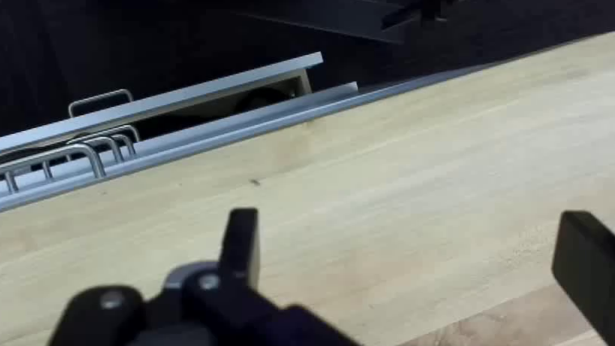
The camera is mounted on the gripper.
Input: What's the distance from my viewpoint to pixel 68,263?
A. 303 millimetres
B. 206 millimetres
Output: A
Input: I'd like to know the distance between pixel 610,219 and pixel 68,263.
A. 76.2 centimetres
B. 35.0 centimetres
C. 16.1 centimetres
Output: B
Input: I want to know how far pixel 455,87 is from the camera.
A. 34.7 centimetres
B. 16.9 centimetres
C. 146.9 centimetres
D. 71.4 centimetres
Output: A
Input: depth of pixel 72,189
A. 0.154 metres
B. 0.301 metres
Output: B
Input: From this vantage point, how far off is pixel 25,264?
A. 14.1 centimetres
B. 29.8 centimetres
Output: B
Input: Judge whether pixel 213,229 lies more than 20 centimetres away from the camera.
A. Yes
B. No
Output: A
